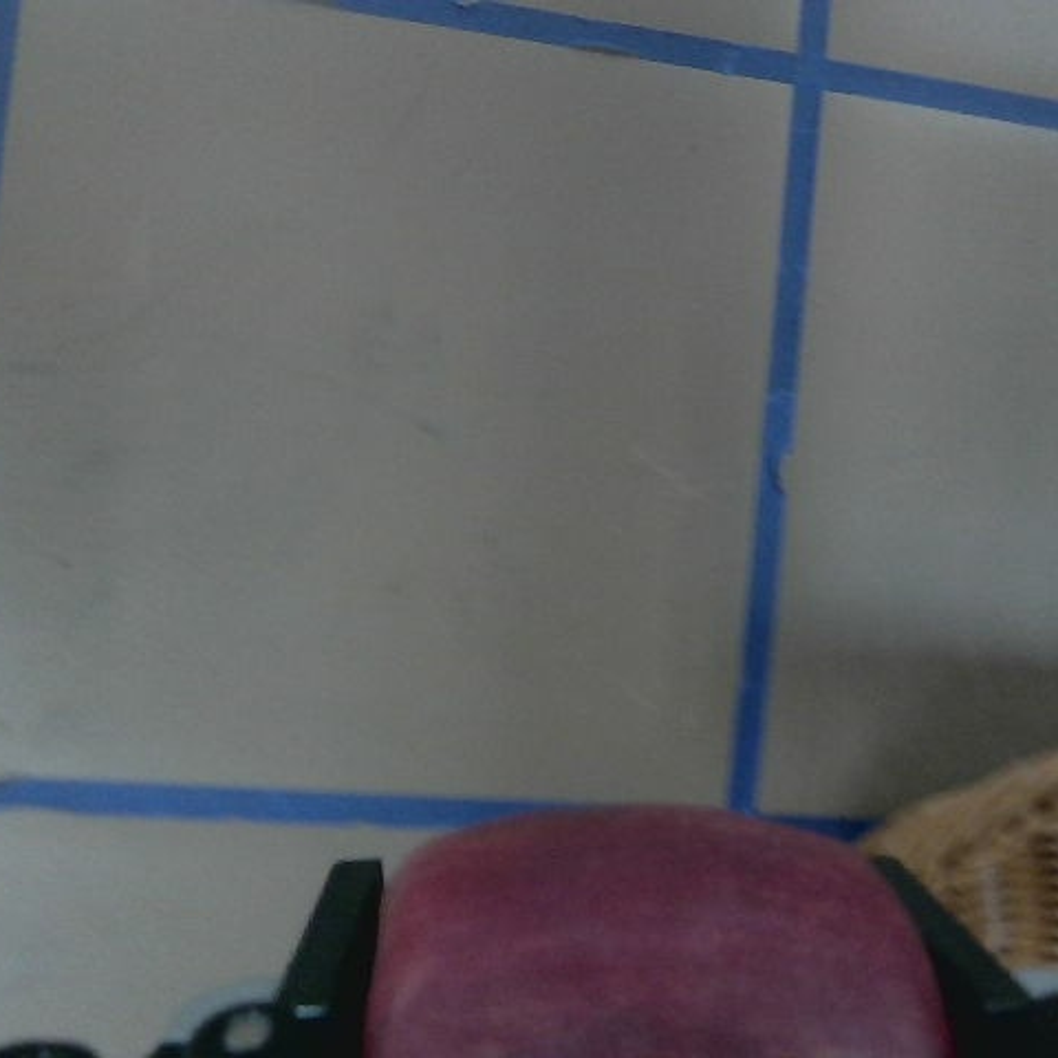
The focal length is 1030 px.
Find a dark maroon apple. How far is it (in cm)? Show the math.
Pixel: (609, 931)
Endpoints: (382, 933), (913, 933)
Size in pixels = 913 - 382 = 531 px
Actual size ~ 6.5 cm
Distance from the camera = focal length * actual size / size in pixels = 1030 * 6.5 / 531 = 12.6 cm
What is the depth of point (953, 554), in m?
0.33
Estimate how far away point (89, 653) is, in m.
0.29
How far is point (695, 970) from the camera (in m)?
0.12
